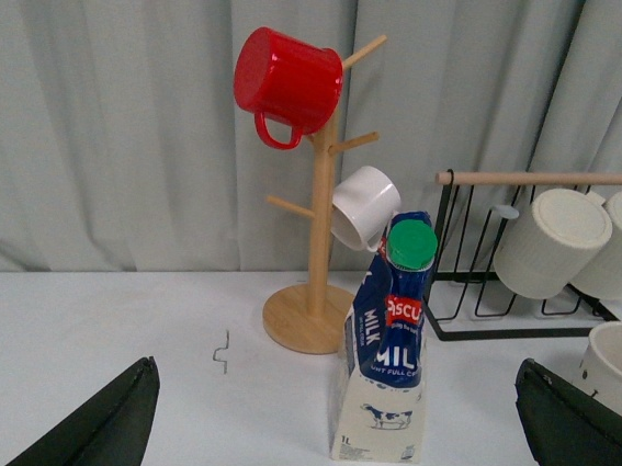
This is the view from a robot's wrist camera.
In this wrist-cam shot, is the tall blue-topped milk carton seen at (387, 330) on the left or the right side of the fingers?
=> right
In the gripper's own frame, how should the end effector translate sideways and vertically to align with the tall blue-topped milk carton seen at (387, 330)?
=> right: 5cm and down: 10cm
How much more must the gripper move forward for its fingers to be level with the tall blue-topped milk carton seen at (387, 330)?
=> approx. 14cm
